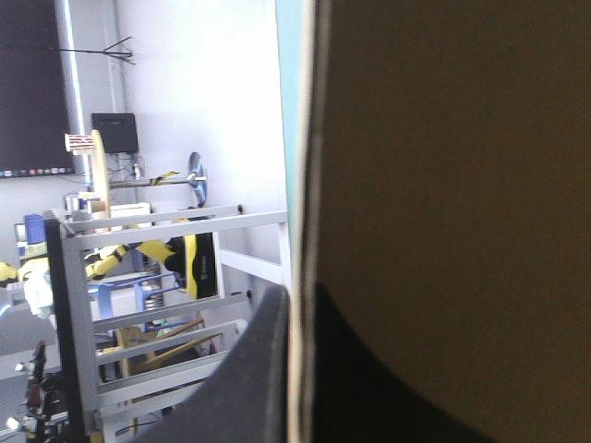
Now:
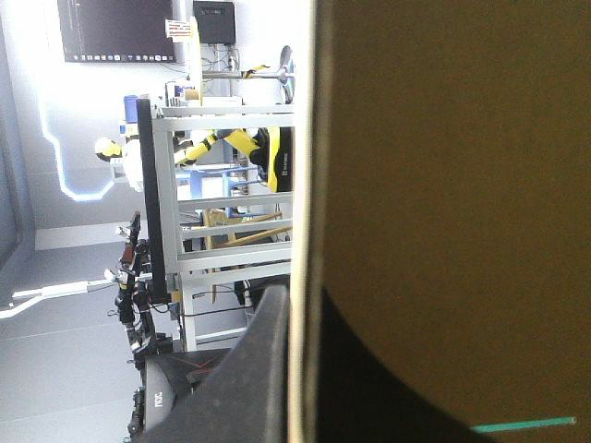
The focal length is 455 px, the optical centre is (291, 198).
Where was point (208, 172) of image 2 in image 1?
[117, 284]
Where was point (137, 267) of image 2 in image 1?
[47, 409]
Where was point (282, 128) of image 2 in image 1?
[198, 235]
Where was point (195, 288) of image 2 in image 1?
[117, 424]
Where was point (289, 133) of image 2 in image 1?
[206, 238]
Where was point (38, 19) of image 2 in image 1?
out of view
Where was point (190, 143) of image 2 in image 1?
[98, 256]
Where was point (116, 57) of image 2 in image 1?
[7, 173]
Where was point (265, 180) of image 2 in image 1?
[183, 286]
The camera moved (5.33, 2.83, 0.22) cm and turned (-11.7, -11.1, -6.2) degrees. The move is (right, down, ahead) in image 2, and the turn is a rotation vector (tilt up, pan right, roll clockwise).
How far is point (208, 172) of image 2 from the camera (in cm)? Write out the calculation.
Match in image 1: (117, 284)
Lens distortion: small
Without the rotation = (117, 284) rotated by (11.7, 11.1, 6.2) degrees = (211, 175)
Disparity in x = 211 - 208 = 3 px, too small to triangulate
Depth ≈ 526.3 cm
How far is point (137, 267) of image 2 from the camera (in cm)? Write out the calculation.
Match in image 1: (47, 409)
Lens distortion: small
Without the rotation = (47, 409) rotated by (11.7, 11.1, 6.2) degrees = (149, 274)
Disparity in x = 149 - 137 = 12 px
Pixels from centre = 149 - 291 = -142 px
Depth = (focal length · move right - pixels from centre · move ahead) / disparity = (455 · 5.33 - (-142) · 0.22) / 12 = (2425.15 - (-31.24)) / 12 = 2456.39 / 12 = 204.7 cm
